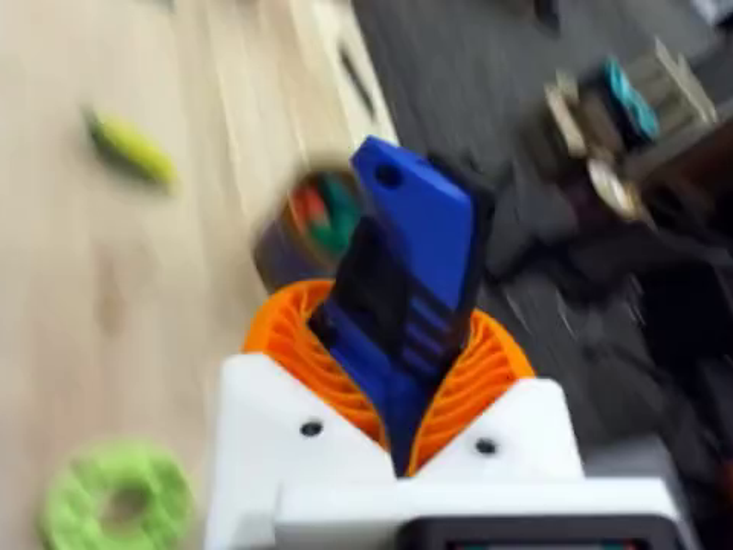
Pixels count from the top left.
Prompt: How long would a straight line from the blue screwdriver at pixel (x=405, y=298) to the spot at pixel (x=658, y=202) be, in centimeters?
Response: 331.6cm.

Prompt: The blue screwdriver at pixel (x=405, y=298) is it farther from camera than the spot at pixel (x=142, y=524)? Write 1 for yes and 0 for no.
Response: 0

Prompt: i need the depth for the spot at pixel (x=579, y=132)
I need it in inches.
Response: 122.7in.

